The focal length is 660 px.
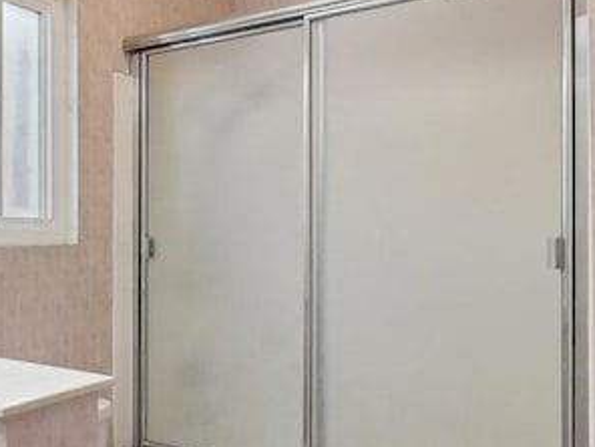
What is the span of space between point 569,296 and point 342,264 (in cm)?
64

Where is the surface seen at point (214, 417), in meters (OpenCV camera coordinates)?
(-0.31, 0.71, 2.35)

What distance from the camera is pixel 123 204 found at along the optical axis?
8.06 feet

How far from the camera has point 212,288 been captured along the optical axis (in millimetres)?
2384

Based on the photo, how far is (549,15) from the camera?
6.29ft

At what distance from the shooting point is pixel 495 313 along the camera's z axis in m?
1.95

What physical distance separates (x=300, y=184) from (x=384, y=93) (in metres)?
0.38

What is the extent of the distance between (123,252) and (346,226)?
87 centimetres

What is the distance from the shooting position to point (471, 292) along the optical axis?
1.98 metres

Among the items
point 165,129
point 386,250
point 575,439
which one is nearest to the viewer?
point 575,439

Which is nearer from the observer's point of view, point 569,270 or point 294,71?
point 569,270

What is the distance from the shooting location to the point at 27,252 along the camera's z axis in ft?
6.73

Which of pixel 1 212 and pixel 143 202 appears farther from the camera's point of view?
pixel 143 202

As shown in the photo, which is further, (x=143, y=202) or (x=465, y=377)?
(x=143, y=202)

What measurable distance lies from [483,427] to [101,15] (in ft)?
6.11

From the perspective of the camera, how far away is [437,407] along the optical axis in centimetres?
201

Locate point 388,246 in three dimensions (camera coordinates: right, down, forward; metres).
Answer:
(0.27, 0.08, 2.10)

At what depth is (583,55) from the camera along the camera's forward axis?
1.83 metres

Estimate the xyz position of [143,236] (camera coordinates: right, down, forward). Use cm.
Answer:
(-60, 5, 249)

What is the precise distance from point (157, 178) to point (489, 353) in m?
1.31

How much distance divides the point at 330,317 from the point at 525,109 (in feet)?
2.67

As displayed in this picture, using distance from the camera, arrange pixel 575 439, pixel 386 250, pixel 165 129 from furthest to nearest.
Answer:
pixel 165 129 → pixel 386 250 → pixel 575 439

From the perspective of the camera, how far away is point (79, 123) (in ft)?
7.45
